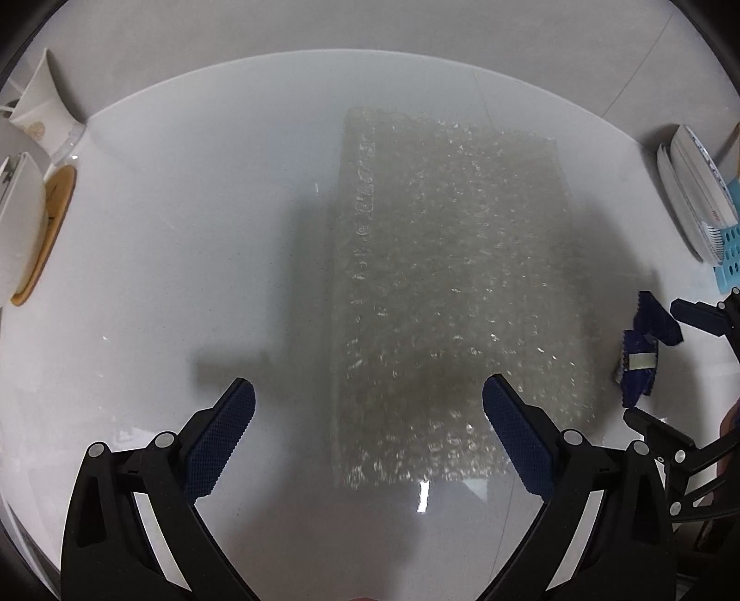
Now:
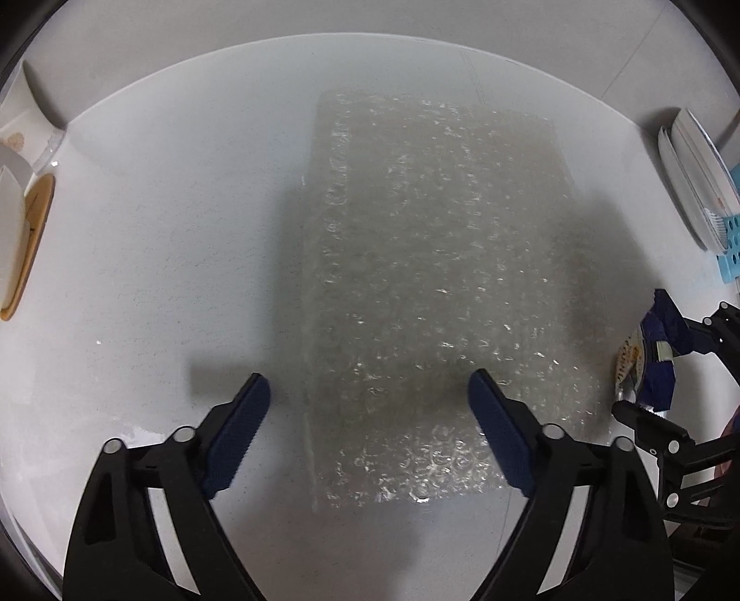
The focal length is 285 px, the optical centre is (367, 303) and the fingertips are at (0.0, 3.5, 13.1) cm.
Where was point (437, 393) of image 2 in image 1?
[448, 380]
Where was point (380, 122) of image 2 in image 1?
[401, 139]
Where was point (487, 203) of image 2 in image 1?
[494, 215]
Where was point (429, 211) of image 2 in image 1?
[444, 221]
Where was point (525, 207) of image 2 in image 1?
[527, 220]
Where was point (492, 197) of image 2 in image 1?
[498, 210]
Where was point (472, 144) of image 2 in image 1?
[482, 162]
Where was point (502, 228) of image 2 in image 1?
[507, 238]
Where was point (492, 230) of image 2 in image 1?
[498, 239]
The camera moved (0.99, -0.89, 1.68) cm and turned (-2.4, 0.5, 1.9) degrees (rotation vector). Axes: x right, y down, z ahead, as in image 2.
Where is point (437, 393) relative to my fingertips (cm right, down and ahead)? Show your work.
Match in image 1: (448, 380)
Lens distortion: small
With the camera's turn undone = (448, 380) rotated by (2.4, -0.5, -1.9) degrees = (447, 365)
Parallax in y = 365 - 393 = -28 px
Pixels from centre = 365 - 303 = 62 px
Depth = (focal length * move down - pixels from centre * move ahead) / parallax = (285 * (-0.89) - 62 * 1.68) / (-28) = (-253.65 - 104.16) / (-28) = -357.81 / (-28) = 12.8 cm
Right of the camera ~ 3.3 cm
Down from the camera ~ 4.2 cm
Offset = (right, down, depth) - fingertips = (3.3, 4.2, 12.8) - (0.0, 3.5, 13.1) = (3.3, 0.7, -0.3) cm
Would closing now pinch that exact spot? maybe
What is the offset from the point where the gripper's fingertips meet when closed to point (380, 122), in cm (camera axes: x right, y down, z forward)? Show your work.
Match in image 1: (401, 139)
Lens distortion: too large to triangulate
Depth ~ 14.9 cm
Right of the camera ~ 0.8 cm
Down from the camera ~ -11.1 cm
Offset = (right, down, depth) - fingertips = (0.8, -11.1, 14.9) - (0.0, 3.5, 13.1) = (0.8, -14.6, 1.8) cm
Would closing now pinch that exact spot? no
